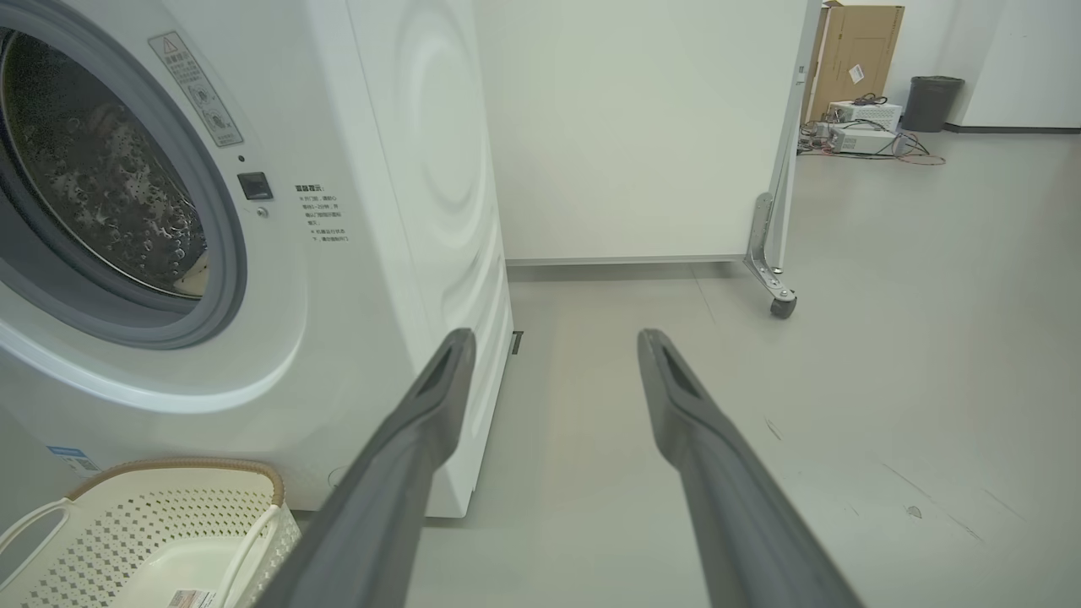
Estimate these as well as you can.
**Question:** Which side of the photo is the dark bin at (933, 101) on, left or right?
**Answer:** right

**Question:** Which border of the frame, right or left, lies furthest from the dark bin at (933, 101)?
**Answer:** left

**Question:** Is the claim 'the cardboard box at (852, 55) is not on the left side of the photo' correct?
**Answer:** yes

